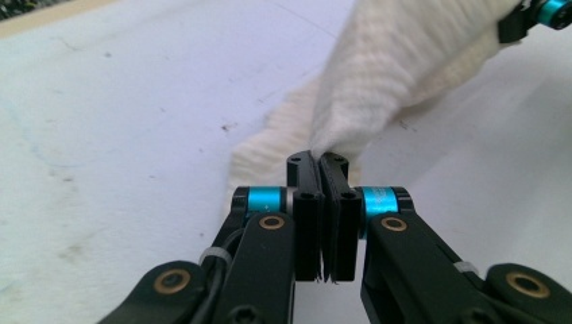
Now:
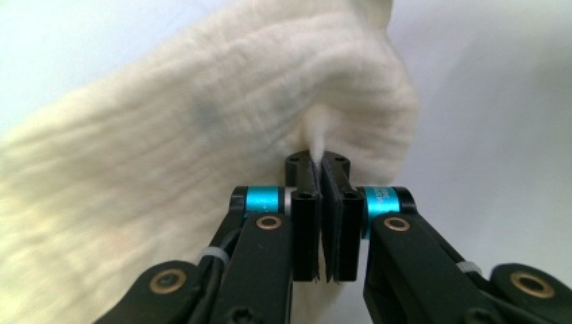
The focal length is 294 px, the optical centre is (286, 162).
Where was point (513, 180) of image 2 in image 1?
[534, 182]
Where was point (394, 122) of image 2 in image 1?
[459, 132]
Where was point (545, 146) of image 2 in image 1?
[560, 167]
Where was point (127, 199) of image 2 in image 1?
[283, 141]
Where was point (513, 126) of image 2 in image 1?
[539, 151]
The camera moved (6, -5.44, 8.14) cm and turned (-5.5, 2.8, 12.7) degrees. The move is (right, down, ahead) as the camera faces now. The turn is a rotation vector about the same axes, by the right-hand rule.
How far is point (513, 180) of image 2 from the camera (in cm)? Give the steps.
Match in image 1: (534, 182)
Lens distortion: small
Without the rotation = (534, 182) rotated by (5.5, -2.8, -12.7) degrees = (507, 102)
Parallax in y = 102 - 180 = -78 px
Pixels from centre = 102 - 162 = -60 px
Depth = (focal length * move down - pixels from centre * move ahead) / parallax = (294 * (-5.44) - (-60) * 8.14) / (-78) = (-1599.36 - (-488.4)) / (-78) = -1110.96 / (-78) = 14.2 cm
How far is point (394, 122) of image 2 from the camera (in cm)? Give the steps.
Match in image 1: (459, 132)
Lens distortion: small
Without the rotation = (459, 132) rotated by (5.5, -2.8, -12.7) degrees = (430, 69)
Parallax in y = 69 - 122 = -53 px
Pixels from centre = 69 - 162 = -93 px
Depth = (focal length * move down - pixels from centre * move ahead) / parallax = (294 * (-5.44) - (-93) * 8.14) / (-53) = (-1599.36 - (-757.02)) / (-53) = -842.34 / (-53) = 15.9 cm
